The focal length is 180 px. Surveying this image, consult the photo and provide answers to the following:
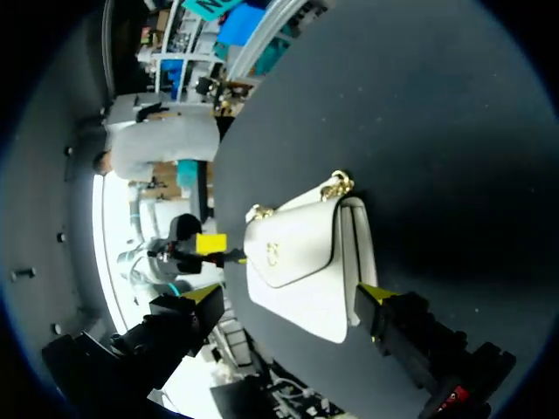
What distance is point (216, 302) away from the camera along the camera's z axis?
0.316ft

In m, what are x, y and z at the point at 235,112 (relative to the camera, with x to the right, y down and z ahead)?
(-0.854, -1.685, 2.537)

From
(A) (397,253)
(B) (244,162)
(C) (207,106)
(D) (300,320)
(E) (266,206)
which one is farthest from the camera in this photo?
(C) (207,106)

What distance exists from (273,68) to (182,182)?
1359 mm

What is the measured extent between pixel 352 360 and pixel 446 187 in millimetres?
232

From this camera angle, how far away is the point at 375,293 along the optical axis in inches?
3.42

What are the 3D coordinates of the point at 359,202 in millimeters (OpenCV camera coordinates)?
(65, -14, 161)

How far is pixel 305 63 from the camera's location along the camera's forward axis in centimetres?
21.4

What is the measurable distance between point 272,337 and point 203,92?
225.4cm

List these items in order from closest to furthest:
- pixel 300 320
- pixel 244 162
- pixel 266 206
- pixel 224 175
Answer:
pixel 300 320 → pixel 266 206 → pixel 244 162 → pixel 224 175

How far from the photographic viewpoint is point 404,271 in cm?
13.6

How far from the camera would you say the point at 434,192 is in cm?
11.1

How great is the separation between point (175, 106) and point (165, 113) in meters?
0.252

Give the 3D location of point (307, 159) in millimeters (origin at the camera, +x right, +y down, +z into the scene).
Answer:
(24, -77, 238)

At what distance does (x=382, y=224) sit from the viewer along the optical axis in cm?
15.6

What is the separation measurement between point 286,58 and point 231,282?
689 millimetres

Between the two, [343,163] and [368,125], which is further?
[343,163]

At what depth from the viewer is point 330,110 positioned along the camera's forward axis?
0.192 metres

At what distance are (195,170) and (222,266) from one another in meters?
1.177

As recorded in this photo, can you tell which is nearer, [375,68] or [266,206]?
[375,68]

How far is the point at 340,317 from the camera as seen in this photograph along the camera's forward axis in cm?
13.4

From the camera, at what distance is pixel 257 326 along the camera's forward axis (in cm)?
47.0

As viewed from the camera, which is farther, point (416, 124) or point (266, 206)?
point (266, 206)
